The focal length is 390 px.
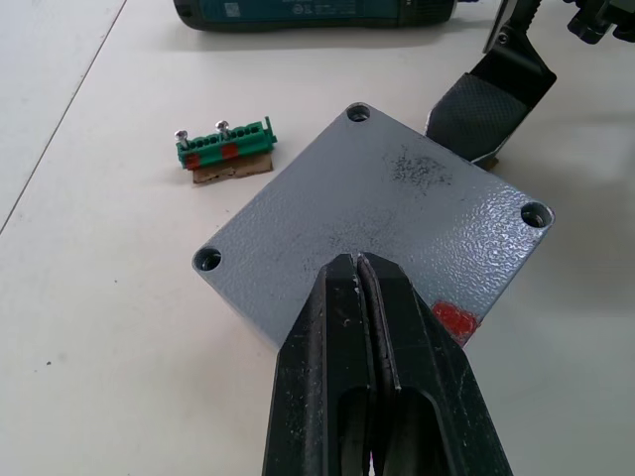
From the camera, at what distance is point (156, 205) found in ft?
0.66

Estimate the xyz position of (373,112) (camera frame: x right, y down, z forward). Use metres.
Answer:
(0.019, -0.042, 0.134)

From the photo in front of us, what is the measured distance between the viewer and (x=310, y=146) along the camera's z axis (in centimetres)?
13.0

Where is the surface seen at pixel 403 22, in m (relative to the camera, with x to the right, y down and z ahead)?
(0.052, -0.130, 0.235)

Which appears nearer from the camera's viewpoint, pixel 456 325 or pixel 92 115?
pixel 456 325

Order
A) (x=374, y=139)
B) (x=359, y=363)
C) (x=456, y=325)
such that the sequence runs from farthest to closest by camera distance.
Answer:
(x=374, y=139), (x=456, y=325), (x=359, y=363)

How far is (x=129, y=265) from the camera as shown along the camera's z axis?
0.18 metres

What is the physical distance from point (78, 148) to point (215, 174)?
94mm

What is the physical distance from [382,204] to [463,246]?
26mm

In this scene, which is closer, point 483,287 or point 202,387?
point 483,287

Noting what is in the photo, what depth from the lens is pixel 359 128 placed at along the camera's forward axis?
0.13 metres

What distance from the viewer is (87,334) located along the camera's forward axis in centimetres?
16.8

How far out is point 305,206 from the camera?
0.12 m

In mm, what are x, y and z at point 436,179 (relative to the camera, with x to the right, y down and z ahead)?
(36, -17, 118)

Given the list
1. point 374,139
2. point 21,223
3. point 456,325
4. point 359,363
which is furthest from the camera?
point 21,223

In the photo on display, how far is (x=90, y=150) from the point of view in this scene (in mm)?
224

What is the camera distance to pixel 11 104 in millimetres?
253

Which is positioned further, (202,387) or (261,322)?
(202,387)

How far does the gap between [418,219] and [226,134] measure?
0.12 m

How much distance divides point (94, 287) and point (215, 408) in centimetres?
8.4

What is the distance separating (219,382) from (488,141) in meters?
0.14

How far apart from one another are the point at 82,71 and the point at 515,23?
266 mm

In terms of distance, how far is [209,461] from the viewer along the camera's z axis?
13.7cm
